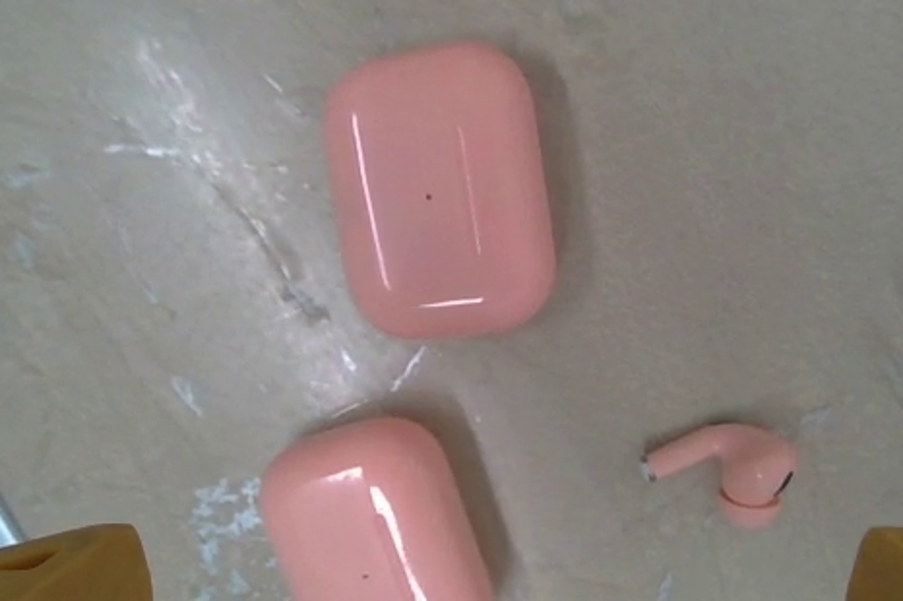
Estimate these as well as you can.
The real width of the pink case seen at (429, 126) is roughly 4.3 cm.
As the crow flies, the pink earbud seen at (756, 456) to the pink case seen at (429, 126) is 9.8 cm.
